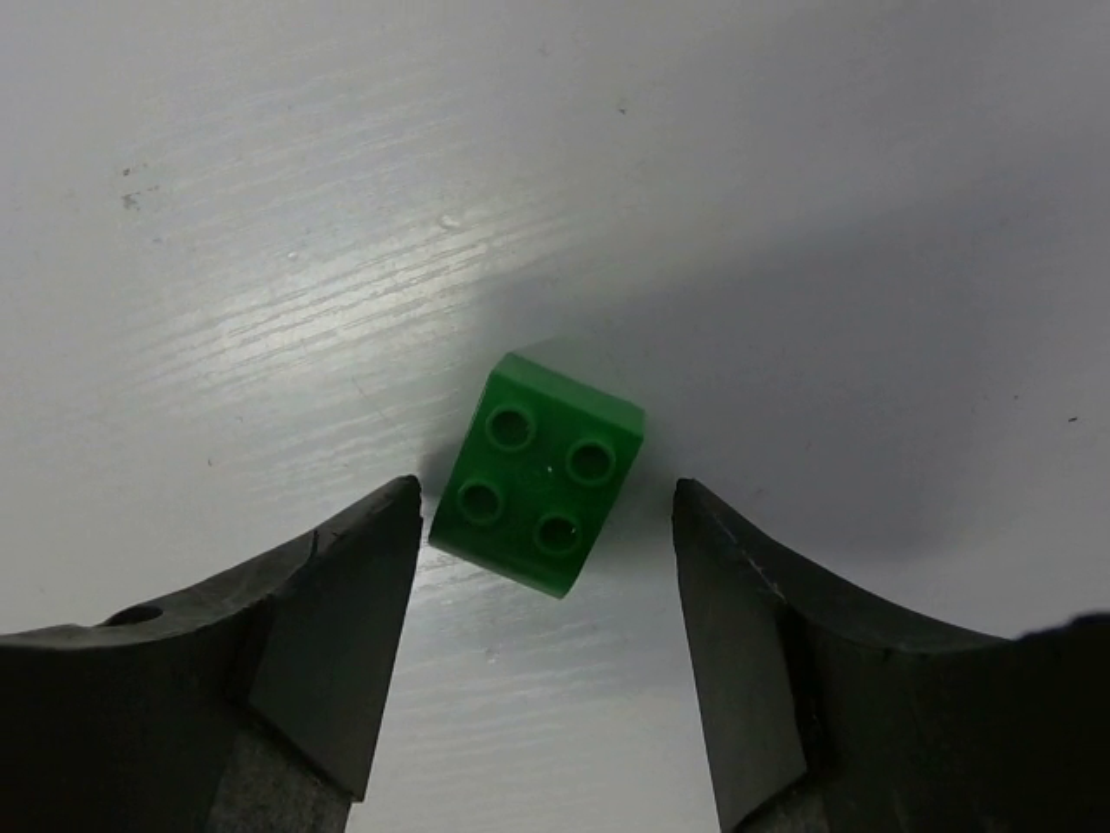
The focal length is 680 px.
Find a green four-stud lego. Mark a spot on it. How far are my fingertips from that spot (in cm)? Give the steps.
Where the fingertips would meet: at (544, 497), depth ≈ 14.9 cm
Green four-stud lego: at (540, 474), depth ≈ 13.0 cm
Forward = object depth − fingertip depth = 13.0 − 14.9 = -1.9 cm
Right of the fingertips ≈ 0.0 cm
Down from the fingertips ≈ -0.7 cm
Straight-line distance = √(forward² + right² + down²) = √((-1.9)² + 0.0² + (-0.7)²) = 2.0 cm
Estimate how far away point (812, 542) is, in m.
0.149
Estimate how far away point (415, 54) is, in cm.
12.8
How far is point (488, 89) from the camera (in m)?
0.128
